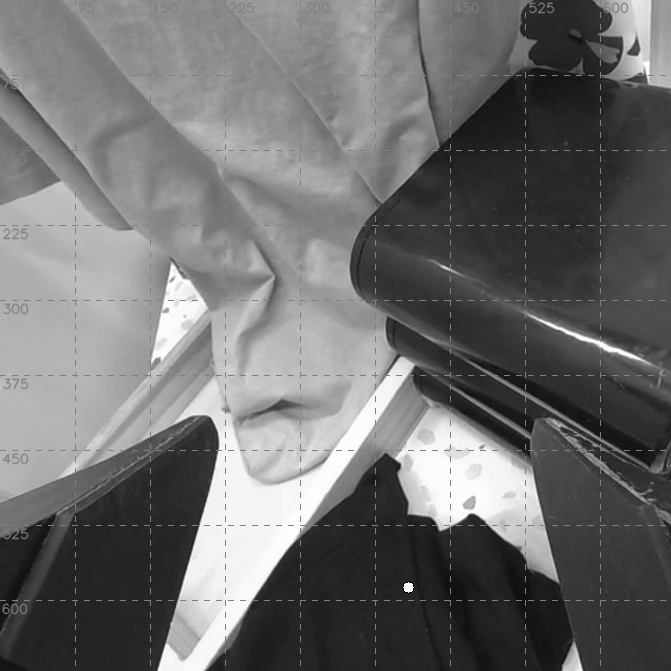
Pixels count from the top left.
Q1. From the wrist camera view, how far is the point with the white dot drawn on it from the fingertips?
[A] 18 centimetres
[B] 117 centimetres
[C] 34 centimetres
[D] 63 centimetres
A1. [A] 18 centimetres

